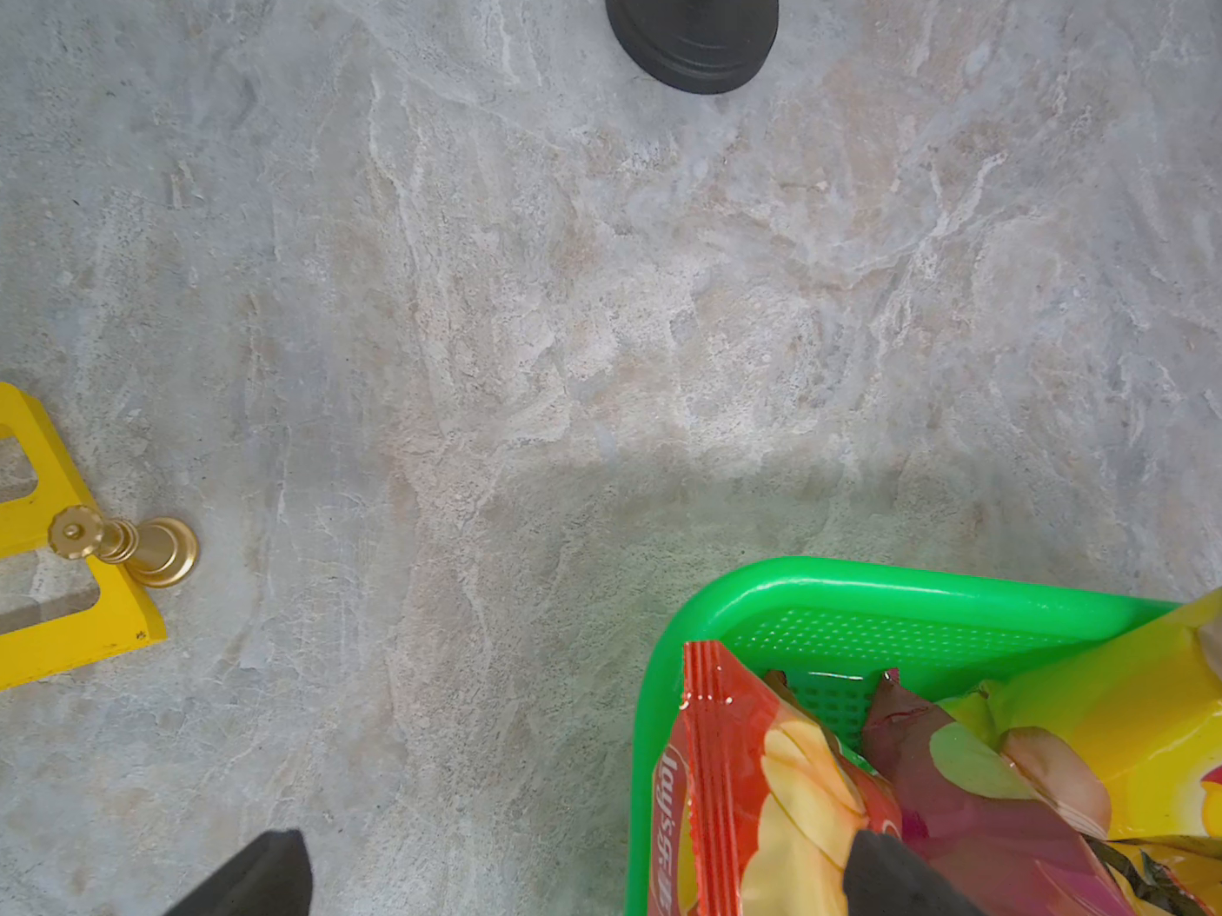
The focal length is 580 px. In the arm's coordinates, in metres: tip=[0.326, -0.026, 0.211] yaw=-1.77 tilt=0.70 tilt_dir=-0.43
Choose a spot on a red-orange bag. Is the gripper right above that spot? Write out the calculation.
Red-orange bag: at (761, 834)
Where the gripper would land: (503, 718)
Error right in the image ≈ 0.049 m
Error up in the image ≈ -0.010 m
Image right, in the arm's axes = (cos(yaw), sin(yaw)) = (cos(-1.77), sin(-1.77)) = (-0.198, -0.980)
Image up, in the arm's axes = (-sin(yaw), cos(yaw)) = (0.980, -0.198)
Move = error right × image right + error up × image up = 0.049 × (-0.198, -0.980) + (-0.010) × (0.980, -0.198) = (-0.020, -0.046) m
New position = tip + move = (0.326, -0.026) + (-0.020, -0.046) = (0.306, -0.072) m
Length of the move = √((-0.020)² + (-0.046)²) = 0.050 m
Lined up (within 0.02 m)? 0.050 ≥ 0.02, so no
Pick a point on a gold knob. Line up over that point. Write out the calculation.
Gold knob: at (128, 546)
Where the gripper would land: (503, 718)
Error right in the image ≈ -0.155 m
Error up in the image ≈ 0.070 m
Image right, in the arm's axes = (cos(yaw), sin(yaw)) = (cos(-1.77), sin(-1.77)) = (-0.198, -0.980)
Image up, in the arm's axes = (-sin(yaw), cos(yaw)) = (0.980, -0.198)
Move = error right × image right + error up × image up = -0.155 × (-0.198, -0.980) + 0.070 × (0.980, -0.198) = (0.099, 0.138) m
New position = tip + move = (0.326, -0.026) + (0.099, 0.138) = (0.425, 0.112) m
Length of the move = √(0.099² + 0.138²) = 0.170 m
Lined up before the move (within 0.02 m)? 0.170 ≥ 0.02, so no
